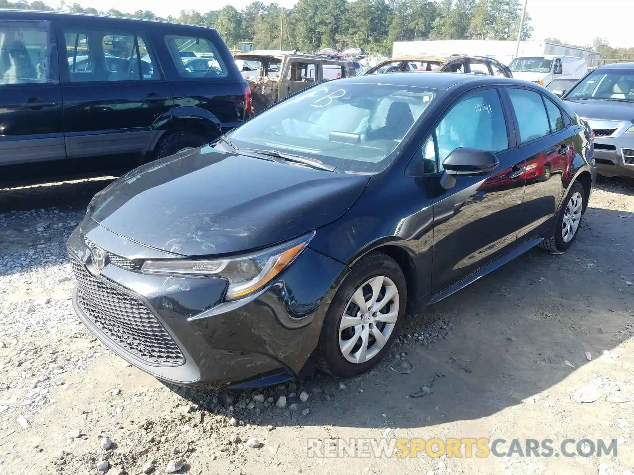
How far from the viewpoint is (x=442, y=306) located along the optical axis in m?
3.78

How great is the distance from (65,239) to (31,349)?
1.93 meters

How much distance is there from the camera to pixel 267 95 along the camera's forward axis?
10.5m

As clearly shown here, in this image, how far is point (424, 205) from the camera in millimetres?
2941

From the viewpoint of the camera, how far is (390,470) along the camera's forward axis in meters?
2.30

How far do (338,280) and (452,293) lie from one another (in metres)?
1.23

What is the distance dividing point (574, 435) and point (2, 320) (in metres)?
3.57

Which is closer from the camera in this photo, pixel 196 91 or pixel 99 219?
pixel 99 219

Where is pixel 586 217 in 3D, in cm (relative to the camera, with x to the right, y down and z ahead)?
(324, -24, 605)

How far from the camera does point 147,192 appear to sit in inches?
112

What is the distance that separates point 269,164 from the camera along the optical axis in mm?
3070

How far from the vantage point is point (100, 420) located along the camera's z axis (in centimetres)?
253

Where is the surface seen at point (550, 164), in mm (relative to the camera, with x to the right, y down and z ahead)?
(1932, -600, 4148)

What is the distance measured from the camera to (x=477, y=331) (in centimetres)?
347

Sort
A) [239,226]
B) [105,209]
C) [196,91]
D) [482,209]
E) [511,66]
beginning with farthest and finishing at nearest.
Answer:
[511,66] → [196,91] → [482,209] → [105,209] → [239,226]

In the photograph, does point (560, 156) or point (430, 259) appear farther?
point (560, 156)

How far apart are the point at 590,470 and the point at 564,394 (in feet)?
1.84

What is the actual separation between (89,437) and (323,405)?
116cm

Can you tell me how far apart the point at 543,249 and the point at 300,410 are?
328cm

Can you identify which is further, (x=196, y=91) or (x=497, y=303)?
(x=196, y=91)

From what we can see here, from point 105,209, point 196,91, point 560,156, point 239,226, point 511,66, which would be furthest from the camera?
point 511,66

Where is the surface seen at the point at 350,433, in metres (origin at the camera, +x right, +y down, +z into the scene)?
(0.16, 0.98, 2.50)

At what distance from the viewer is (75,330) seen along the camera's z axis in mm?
3314
